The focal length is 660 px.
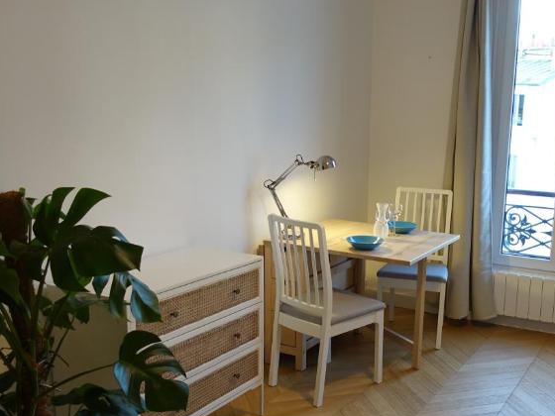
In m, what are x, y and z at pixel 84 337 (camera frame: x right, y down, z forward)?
(-0.70, 0.48, 2.50)

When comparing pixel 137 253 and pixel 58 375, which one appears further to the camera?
pixel 58 375

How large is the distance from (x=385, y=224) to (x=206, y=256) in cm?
112

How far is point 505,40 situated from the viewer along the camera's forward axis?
4.23 m

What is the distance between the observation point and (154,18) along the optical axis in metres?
3.02

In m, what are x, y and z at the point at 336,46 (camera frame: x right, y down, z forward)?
(0.39, -1.05, 4.35)

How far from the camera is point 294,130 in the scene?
4002 millimetres

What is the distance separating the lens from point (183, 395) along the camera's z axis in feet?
6.70

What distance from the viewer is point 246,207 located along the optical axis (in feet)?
12.0

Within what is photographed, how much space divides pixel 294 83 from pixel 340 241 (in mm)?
997

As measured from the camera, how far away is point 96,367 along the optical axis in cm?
245

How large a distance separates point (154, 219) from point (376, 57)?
236cm

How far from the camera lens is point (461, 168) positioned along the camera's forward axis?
425 centimetres

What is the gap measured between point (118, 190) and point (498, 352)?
2.46 metres

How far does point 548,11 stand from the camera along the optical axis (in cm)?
409

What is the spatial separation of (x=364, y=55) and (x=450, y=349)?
83.2 inches

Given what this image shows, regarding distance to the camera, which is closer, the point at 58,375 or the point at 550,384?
the point at 58,375

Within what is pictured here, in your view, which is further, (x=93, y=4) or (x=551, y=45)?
(x=551, y=45)

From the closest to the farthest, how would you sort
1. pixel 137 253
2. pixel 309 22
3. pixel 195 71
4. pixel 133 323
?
1. pixel 137 253
2. pixel 133 323
3. pixel 195 71
4. pixel 309 22

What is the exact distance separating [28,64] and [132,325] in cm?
101

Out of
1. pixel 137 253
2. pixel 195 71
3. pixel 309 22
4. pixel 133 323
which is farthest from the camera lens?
pixel 309 22

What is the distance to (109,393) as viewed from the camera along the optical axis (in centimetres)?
211

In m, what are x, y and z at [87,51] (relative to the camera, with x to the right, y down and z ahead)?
(-0.73, -0.61, 2.76)
